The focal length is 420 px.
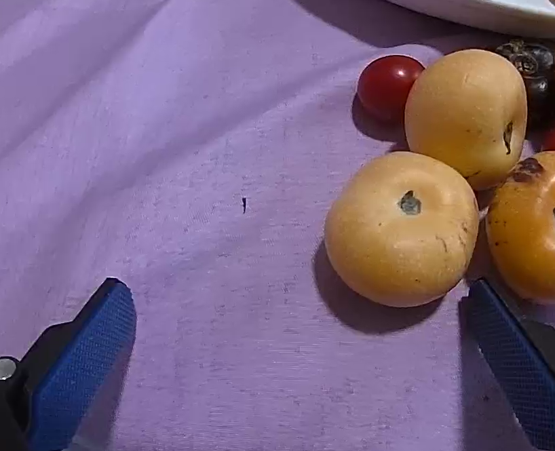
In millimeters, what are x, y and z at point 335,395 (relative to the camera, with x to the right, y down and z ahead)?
(15, 48, 110)

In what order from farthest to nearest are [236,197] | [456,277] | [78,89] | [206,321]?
[78,89], [236,197], [206,321], [456,277]

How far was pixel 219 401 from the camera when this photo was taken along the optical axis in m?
0.11

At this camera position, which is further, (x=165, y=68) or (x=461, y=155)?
(x=165, y=68)

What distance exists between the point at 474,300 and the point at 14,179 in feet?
0.60

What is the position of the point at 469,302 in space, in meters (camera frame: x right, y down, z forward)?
(0.056, 0.024, 0.113)

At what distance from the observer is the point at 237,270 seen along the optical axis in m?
0.13

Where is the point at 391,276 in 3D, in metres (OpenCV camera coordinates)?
(0.028, 0.013, 0.099)

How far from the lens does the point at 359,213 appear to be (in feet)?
0.34

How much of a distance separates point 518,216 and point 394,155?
0.127ft

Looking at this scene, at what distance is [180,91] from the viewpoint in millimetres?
173

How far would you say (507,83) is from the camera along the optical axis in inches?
4.17

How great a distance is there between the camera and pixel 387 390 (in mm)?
109

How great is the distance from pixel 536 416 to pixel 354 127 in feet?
0.40

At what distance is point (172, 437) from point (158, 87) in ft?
0.47

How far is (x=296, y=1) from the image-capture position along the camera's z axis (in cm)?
20.3

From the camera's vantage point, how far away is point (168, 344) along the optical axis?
12.1 centimetres

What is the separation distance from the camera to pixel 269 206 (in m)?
0.14

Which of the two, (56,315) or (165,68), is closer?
(56,315)

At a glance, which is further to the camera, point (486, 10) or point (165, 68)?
point (165, 68)

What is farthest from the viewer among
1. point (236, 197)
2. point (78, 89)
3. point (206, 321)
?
point (78, 89)

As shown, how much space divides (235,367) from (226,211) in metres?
0.05

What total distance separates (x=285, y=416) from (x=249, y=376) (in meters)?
0.02
